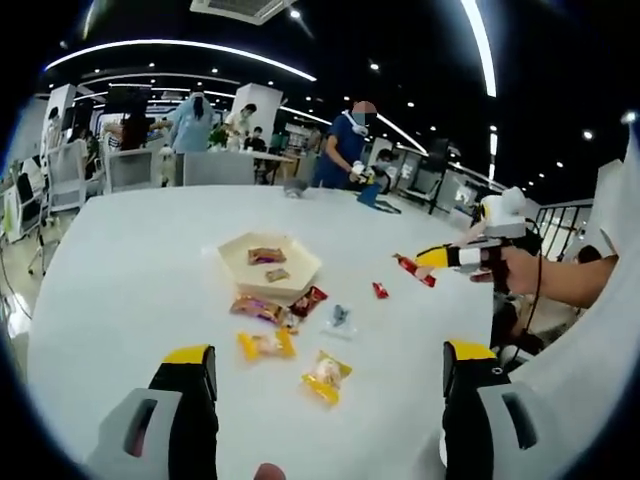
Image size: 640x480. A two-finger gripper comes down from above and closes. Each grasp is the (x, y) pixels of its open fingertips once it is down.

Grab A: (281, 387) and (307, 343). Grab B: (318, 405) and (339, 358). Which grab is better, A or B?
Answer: B

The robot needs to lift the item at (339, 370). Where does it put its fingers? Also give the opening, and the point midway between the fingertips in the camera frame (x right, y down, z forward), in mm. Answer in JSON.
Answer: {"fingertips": [[311, 403], [337, 356]], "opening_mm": 88, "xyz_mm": [1, 170, 237]}

